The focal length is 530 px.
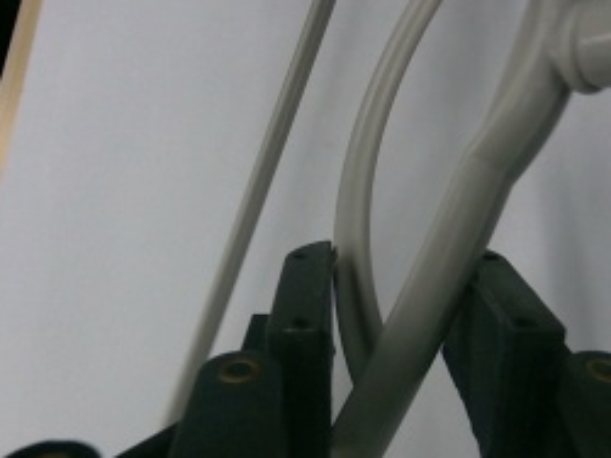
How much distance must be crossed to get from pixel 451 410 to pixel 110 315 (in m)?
0.197

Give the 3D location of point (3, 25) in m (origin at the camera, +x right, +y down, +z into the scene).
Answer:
(-0.696, -0.470, 1.287)

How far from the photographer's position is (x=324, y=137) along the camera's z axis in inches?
9.69

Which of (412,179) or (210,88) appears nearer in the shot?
(412,179)

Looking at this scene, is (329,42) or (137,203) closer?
(329,42)

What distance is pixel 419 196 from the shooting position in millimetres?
207

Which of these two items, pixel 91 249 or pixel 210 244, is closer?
pixel 210 244

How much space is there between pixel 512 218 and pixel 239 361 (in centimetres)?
13.8

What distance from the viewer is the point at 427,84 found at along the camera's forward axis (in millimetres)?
223

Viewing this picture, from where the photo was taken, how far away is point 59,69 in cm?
42.3

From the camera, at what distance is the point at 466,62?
21.5cm

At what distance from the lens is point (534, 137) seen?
77 mm

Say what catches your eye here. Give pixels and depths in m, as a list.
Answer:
- rod (405,332): 0.089 m

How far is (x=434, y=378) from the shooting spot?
0.180 metres

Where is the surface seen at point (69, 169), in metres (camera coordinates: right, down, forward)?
(-0.158, -0.040, 0.369)

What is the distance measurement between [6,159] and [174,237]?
22.6 cm

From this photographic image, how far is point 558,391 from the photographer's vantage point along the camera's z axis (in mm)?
69

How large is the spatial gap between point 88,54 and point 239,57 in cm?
16.3
